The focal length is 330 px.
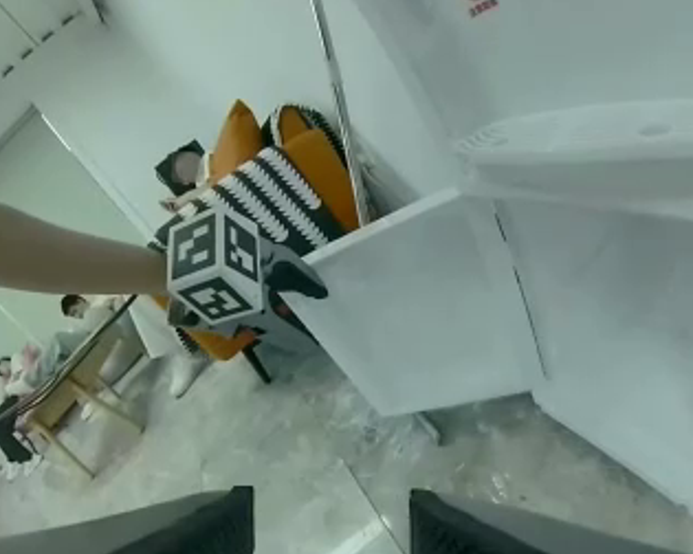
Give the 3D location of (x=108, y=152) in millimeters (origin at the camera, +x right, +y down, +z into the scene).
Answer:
(-2156, -1225, 2640)

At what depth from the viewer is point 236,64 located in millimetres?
1277

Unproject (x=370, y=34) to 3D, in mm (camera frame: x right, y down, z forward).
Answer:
(55, -525, 655)

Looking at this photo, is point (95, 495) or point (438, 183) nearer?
point (438, 183)

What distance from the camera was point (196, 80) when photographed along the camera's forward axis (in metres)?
1.836

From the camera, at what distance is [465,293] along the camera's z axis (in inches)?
16.70

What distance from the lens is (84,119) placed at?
252.1 centimetres

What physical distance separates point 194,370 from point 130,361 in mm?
1476

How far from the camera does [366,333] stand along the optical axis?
19.58 inches

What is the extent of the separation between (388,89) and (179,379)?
55.45 inches

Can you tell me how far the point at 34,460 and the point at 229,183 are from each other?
3845mm

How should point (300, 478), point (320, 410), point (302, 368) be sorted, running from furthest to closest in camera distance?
point (302, 368), point (320, 410), point (300, 478)

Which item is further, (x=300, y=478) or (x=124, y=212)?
(x=124, y=212)

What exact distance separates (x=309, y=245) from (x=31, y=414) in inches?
63.26

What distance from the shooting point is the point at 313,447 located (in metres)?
0.706

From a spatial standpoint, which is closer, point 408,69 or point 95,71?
point 408,69

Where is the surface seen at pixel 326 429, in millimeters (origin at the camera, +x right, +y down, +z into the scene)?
(-45, 363, 733)

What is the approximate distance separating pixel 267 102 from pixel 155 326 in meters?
1.057

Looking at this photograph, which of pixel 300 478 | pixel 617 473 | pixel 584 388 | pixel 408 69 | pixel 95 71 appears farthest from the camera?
pixel 95 71

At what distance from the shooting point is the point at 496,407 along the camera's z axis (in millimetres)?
551

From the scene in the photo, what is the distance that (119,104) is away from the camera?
259.3 cm

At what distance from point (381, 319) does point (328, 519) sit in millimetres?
406

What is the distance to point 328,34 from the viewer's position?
0.518m
